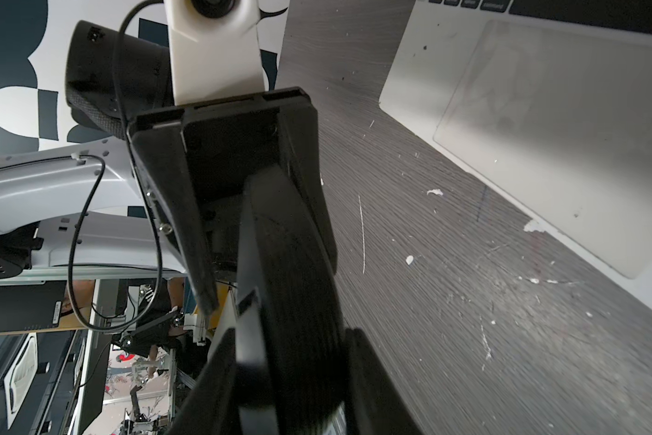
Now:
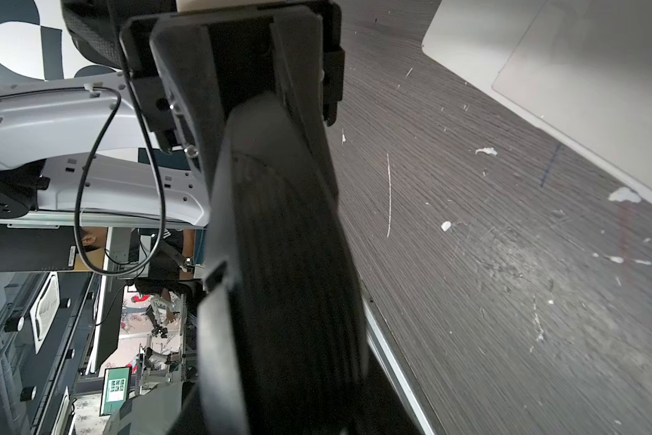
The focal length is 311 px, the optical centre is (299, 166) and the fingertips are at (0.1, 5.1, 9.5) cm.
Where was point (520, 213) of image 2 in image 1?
[464, 245]
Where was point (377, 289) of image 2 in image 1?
[357, 324]
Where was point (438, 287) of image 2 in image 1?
[407, 317]
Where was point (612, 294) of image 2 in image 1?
[534, 310]
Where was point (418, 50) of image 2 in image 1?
[377, 105]
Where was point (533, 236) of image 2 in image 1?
[475, 264]
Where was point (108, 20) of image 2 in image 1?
[111, 99]
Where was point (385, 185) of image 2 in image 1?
[358, 224]
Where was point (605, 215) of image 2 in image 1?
[523, 244]
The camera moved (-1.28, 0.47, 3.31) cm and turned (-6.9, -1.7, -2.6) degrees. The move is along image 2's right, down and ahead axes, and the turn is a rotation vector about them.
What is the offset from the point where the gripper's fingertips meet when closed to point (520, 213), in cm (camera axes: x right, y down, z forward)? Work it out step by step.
Same point in image 1: (464, 245)
Lens distortion: small
Corrected for the turn = (464, 245) rotated by (6.9, 1.7, 2.6) degrees = (469, 215)
Shift in x = 469 - 520 = -51 px
Pixels from centre = 469 - 299 = 170 px
Depth = (focal length · move right - pixels from centre · move ahead) / shift = (311 · (-1.28) - 170 · 3.31) / (-51) = (-398.08 - 562.7) / (-51) = -960.78 / (-51) = 18.8 cm
Right of the camera ≈ 13.4 cm
Down from the camera ≈ 2.6 cm
From the fingertips = (right, down, depth) - fingertips = (13.4, 2.6, 18.8) - (0.1, 5.1, 9.5) = (13.3, -2.5, 9.3) cm
Would closing now pinch that exact spot? no
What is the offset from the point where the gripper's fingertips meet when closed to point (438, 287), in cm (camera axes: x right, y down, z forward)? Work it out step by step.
Same point in image 1: (407, 317)
Lens distortion: small
Corrected for the turn = (407, 317) rotated by (6.9, 1.7, 2.6) degrees = (406, 279)
Shift in x = 406 - 438 = -32 px
Pixels from centre = 406 - 299 = 107 px
Depth = (focal length · move right - pixels from centre · move ahead) / shift = (311 · (-1.28) - 107 · 3.31) / (-32) = (-398.08 - 354.17) / (-32) = -752.25 / (-32) = 23.5 cm
Right of the camera ≈ 10.5 cm
Down from the camera ≈ 8.5 cm
From the fingertips = (right, down, depth) - fingertips = (10.5, 8.5, 23.5) - (0.1, 5.1, 9.5) = (10.4, 3.4, 14.0) cm
Would closing now pinch that exact spot? no
